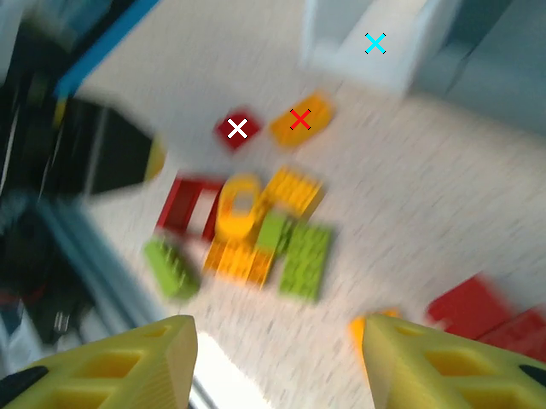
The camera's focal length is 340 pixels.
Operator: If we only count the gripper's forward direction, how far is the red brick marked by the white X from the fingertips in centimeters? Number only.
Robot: 29.8
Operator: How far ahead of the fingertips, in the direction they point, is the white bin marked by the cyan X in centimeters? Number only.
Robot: 34.3
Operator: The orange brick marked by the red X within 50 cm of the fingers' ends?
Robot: yes
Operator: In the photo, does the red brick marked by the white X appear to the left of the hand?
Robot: yes
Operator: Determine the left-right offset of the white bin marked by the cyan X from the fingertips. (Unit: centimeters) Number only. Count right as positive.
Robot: 11.0
